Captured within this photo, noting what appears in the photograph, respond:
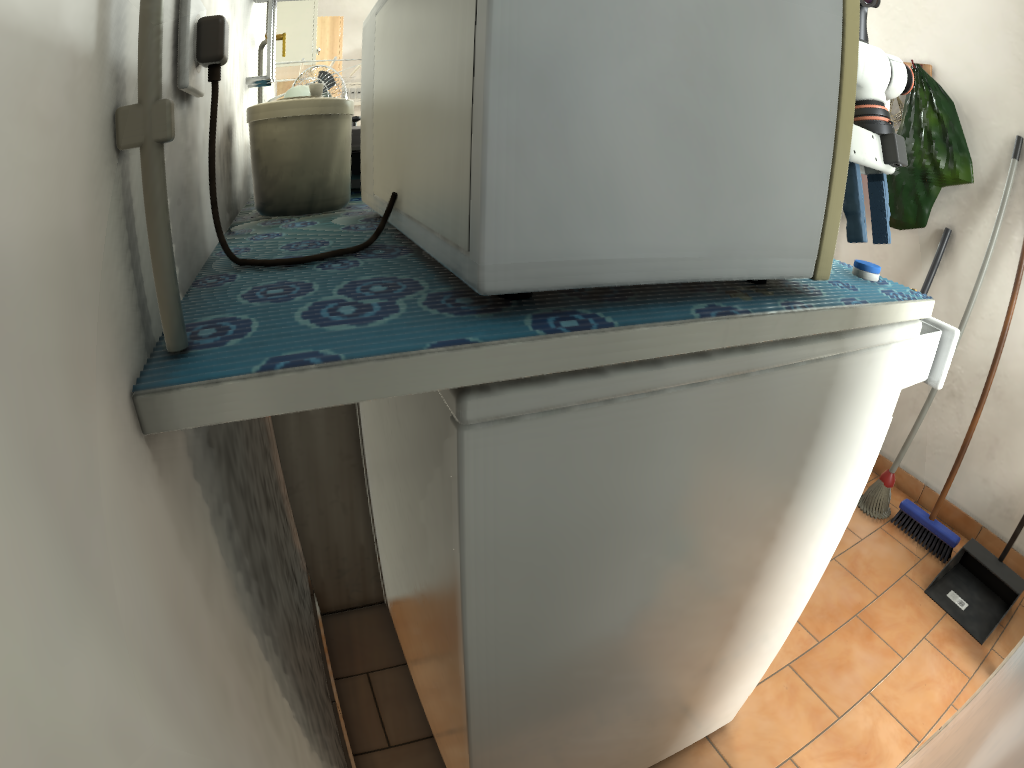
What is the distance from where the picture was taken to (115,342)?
0.189 m

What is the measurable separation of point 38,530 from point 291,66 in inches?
110.47

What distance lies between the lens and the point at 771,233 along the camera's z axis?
35.4 centimetres

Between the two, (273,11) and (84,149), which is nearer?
(84,149)

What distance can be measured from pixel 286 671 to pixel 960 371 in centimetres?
192.6

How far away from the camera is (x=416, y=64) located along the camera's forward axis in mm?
347

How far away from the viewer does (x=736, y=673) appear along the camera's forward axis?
2.265ft

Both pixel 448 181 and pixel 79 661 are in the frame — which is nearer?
pixel 79 661

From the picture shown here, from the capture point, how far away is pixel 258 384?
22.7 centimetres

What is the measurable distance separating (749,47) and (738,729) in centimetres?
112.1

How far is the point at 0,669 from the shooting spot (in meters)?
0.065

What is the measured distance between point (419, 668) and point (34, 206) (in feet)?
2.759

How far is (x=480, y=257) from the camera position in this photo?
0.278m

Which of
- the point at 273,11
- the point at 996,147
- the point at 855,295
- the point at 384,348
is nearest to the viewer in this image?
the point at 384,348

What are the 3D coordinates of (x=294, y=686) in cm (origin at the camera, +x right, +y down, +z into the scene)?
(-24.1, 33.5, 48.6)

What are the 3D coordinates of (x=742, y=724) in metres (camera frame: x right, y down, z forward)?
(0.469, 0.693, 0.853)

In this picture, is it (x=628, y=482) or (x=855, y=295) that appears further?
(x=855, y=295)

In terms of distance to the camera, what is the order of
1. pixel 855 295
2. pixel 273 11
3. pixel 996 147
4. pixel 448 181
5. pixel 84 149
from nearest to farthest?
pixel 84 149, pixel 448 181, pixel 855 295, pixel 273 11, pixel 996 147

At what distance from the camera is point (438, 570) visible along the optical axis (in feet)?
1.435

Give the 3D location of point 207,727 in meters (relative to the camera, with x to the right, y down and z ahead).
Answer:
(-0.147, 0.166, 0.189)

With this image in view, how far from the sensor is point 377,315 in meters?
0.303

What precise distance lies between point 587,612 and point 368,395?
0.287 metres

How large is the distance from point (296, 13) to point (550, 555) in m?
2.804
